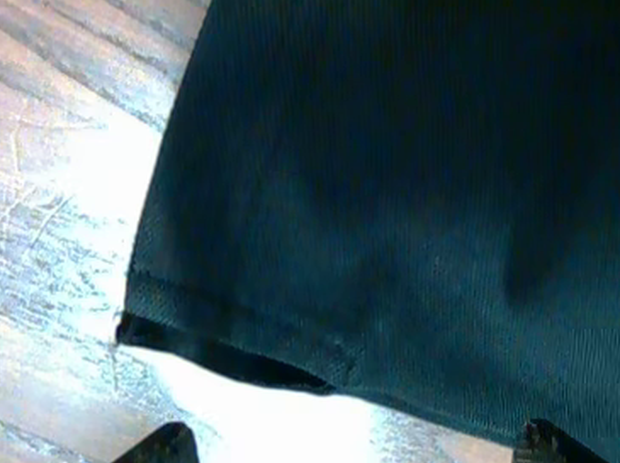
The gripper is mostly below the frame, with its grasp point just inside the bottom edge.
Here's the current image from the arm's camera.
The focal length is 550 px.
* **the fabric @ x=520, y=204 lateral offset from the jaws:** 3 centimetres to the right.
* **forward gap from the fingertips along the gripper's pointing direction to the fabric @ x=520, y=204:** 3 centimetres.
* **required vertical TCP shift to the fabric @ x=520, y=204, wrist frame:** 3 centimetres up.
